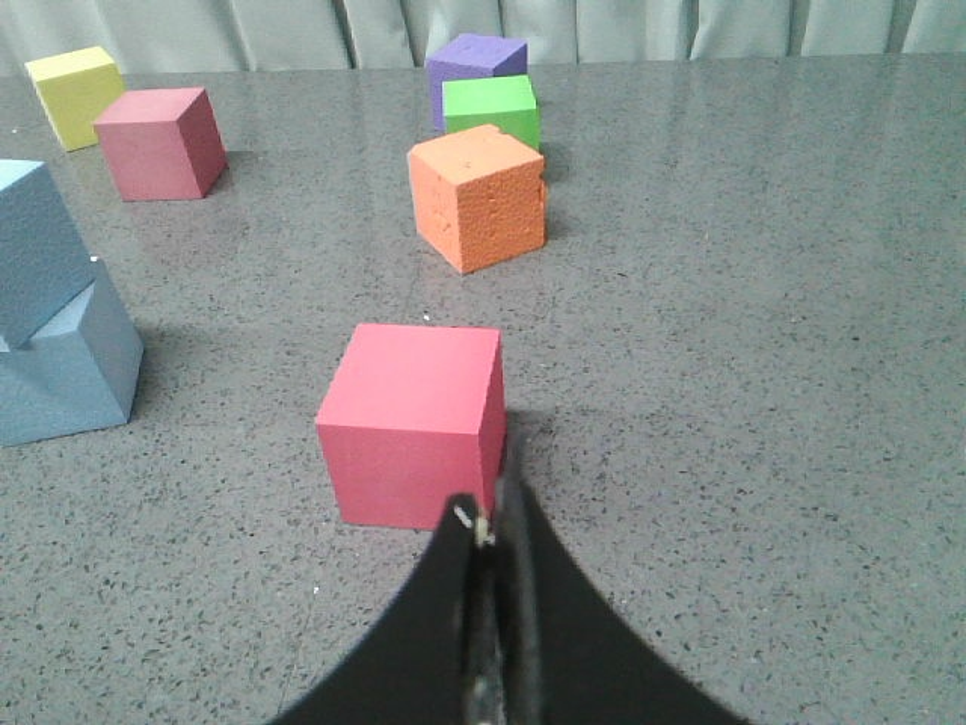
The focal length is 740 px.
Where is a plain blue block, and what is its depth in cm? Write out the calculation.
Pixel: (46, 260)
Edge pixels: (46, 168), (46, 322)
Span in the image = 322 - 168 = 154 px
Actual span ≈ 6.7 cm
Distance from the camera = focal length · actual span / span in the image = 740 · 6.7 / 154 = 32.2 cm
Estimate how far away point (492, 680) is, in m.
0.100
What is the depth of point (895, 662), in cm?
25.2
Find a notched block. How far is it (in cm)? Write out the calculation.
Pixel: (477, 185)
Edge pixels: (464, 131), (498, 260)
Span in the image = √((498 - 464)² + (260 - 131)²) = 133 px
Actual span ≈ 8.1 cm
Distance from the camera = focal length · actual span / span in the image = 740 · 8.1 / 133 = 45.1 cm
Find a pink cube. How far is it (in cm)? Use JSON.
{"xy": [411, 422], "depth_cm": 27.1}
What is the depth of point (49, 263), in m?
0.330
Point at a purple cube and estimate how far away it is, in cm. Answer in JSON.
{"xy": [474, 56], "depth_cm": 57.2}
